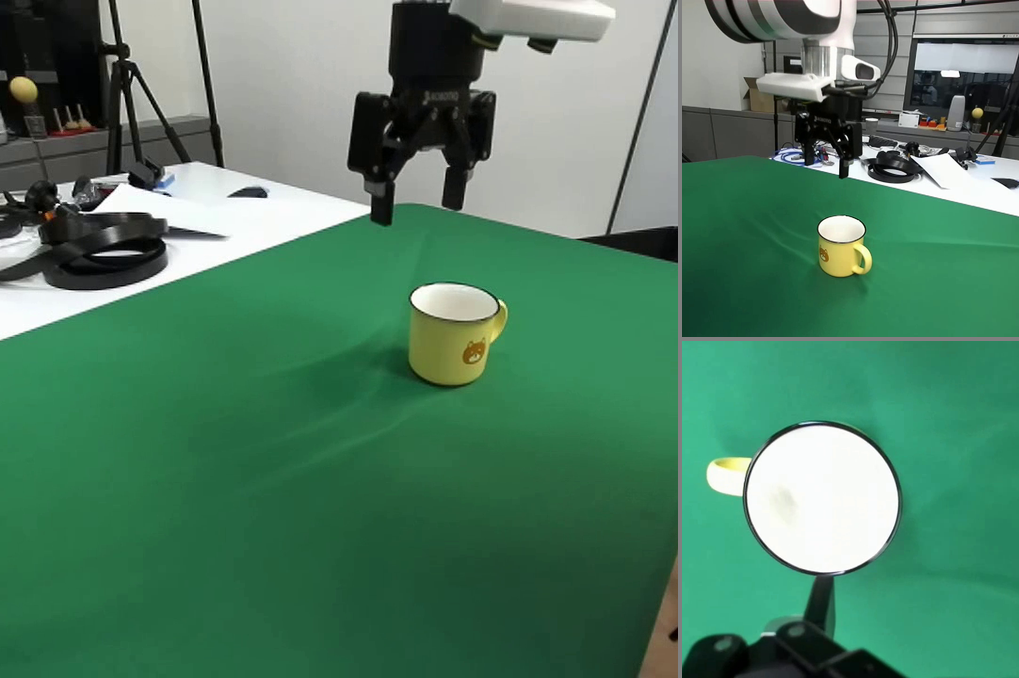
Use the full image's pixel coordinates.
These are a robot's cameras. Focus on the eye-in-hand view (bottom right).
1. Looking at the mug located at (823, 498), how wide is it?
4 in
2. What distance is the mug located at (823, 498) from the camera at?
10 in
